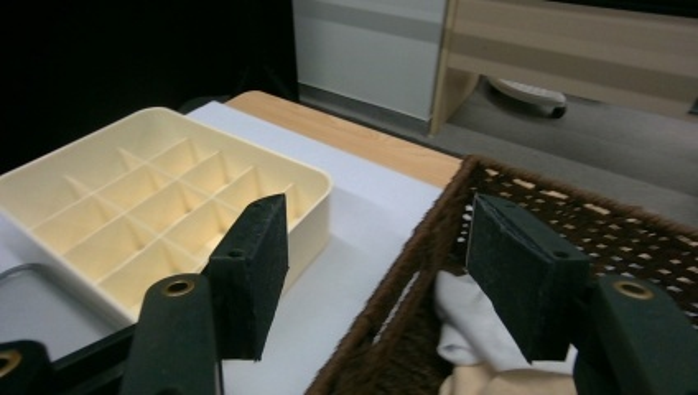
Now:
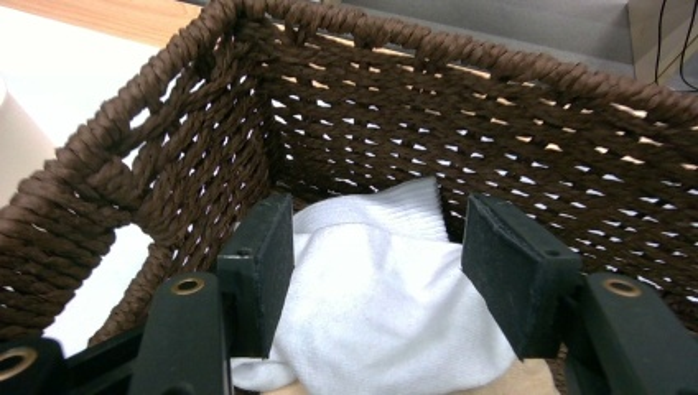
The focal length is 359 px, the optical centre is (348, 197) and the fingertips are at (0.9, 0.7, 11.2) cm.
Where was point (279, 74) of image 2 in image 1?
[480, 194]
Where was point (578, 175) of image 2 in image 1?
[662, 275]
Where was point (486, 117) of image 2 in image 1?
[602, 234]
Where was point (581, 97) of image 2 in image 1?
[660, 230]
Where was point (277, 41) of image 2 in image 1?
[487, 180]
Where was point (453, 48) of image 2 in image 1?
[588, 198]
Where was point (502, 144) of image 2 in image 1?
[611, 250]
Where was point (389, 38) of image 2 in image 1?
[554, 189]
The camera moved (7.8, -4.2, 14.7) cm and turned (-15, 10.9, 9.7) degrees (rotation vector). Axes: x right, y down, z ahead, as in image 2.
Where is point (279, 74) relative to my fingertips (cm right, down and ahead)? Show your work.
Same point in image 1: (480, 194)
Lens distortion: small
Without the rotation = (480, 194) rotated by (15, -10.9, -9.7) degrees = (400, 84)
Parallax in x = 400 - 279 = 121 px
Pixels from centre = 400 - 348 = 52 px
Depth = (focal length * move right - pixels from centre * move ahead) / parallax = (359 * 7.8 - 52 * 14.7) / 121 = (2800.2 - 764.4) / 121 = 2035.8 / 121 = 16.8 cm
Right of the camera = (x - centre x) * depth / focal length = (279 - 348) * 16.8 / 359 = -3.2 cm
Down from the camera = (y - centre y) * depth / focal length = (74 - 197) * 16.8 / 359 = -5.8 cm
From the fingertips = (right, down, depth) - fingertips = (-3.2, -5.8, 16.8) - (0.9, 0.7, 11.2) = (-4.1, -6.5, 5.6) cm
Between the fingers? no
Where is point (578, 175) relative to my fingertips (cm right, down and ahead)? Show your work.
Same point in image 1: (662, 275)
Lens distortion: small
Without the rotation = (662, 275) rotated by (15, -10.9, -9.7) degrees = (557, 135)
Parallax in y = 135 - 175 = -40 px
Pixels from centre = 135 - 197 = -62 px
Depth = (focal length * move down - pixels from centre * move ahead) / parallax = (359 * (-4.2) - (-62) * 14.7) / (-40) = (-1507.8 - (-911.4)) / (-40) = -596.4 / (-40) = 14.9 cm
Right of the camera = (x - centre x) * depth / focal length = (578 - 348) * 14.9 / 359 = 9.5 cm
Down from the camera = (y - centre y) * depth / focal length = (175 - 197) * 14.9 / 359 = -0.9 cm
From the fingertips = (right, down, depth) - fingertips = (9.5, -0.9, 14.9) - (0.9, 0.7, 11.2) = (8.6, -1.6, 3.7) cm
Between the fingers? no
